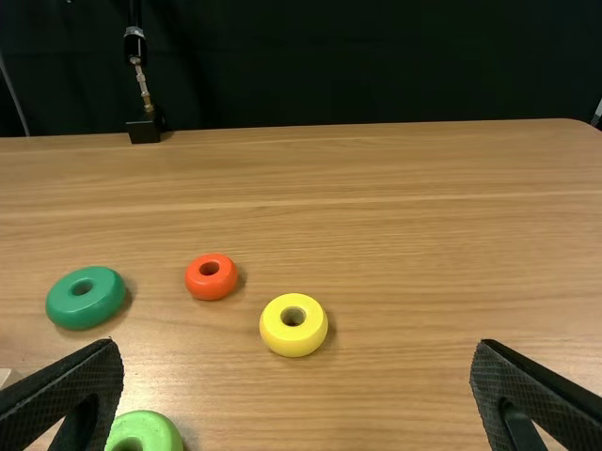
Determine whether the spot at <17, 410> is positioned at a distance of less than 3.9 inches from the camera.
Yes

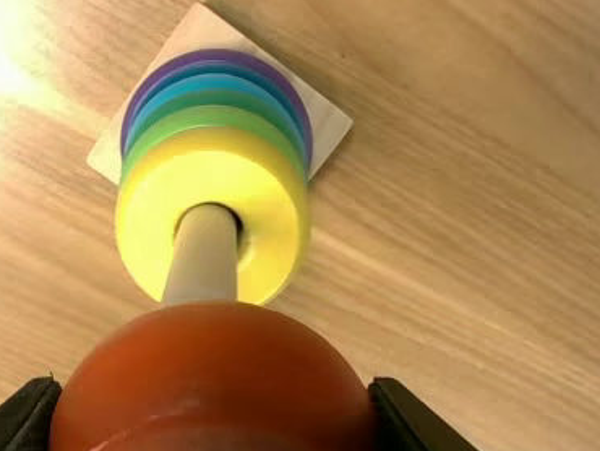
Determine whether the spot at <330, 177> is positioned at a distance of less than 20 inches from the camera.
Yes

